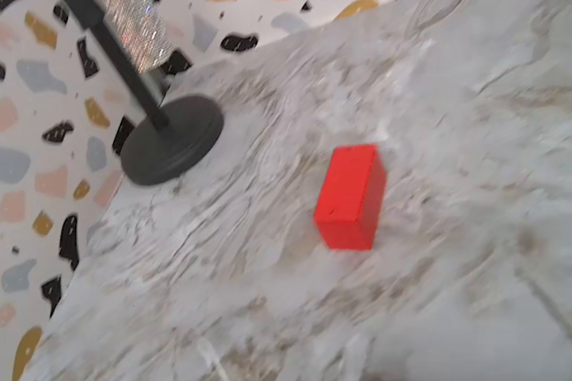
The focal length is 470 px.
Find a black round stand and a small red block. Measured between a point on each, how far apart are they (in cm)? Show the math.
Black round stand: pixel (160, 155), depth ≈ 42.1 cm
Small red block: pixel (354, 181), depth ≈ 27.2 cm
Gap in the image plane ≈ 14.1 cm
Depth gap = 42.1 - 27.2 = 14.9 cm
Total distance = √(gap in the image plane² + depth gap²) = √(14.1² + 14.9²) = 20.5 cm
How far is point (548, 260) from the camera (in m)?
0.221
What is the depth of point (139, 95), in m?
0.426
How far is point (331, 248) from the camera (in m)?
0.282
